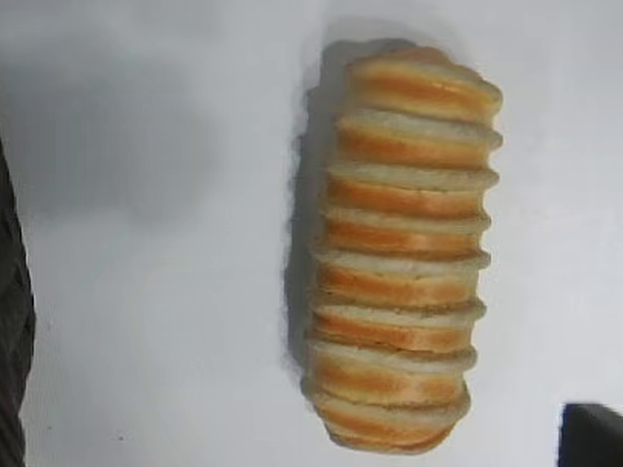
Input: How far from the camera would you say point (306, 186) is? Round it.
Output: I'd say 0.29 m.
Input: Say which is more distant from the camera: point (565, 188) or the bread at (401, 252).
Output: That's point (565, 188).
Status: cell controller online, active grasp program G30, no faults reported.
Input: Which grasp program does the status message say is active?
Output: Grasp program G30
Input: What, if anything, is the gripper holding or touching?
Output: Nothing that can be seen
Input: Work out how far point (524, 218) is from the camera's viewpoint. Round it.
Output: Maybe 0.30 m.
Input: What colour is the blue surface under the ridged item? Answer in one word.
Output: White
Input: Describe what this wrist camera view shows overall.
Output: A ridged, golden-brown item that looks like a bread roll or pastry lies on a plain white surface. A dark, textured shape shows at the left edge, and a blurry black shape is at the lower right.
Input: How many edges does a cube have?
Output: A cube has twelve edges.
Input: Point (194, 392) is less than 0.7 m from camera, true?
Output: Yes
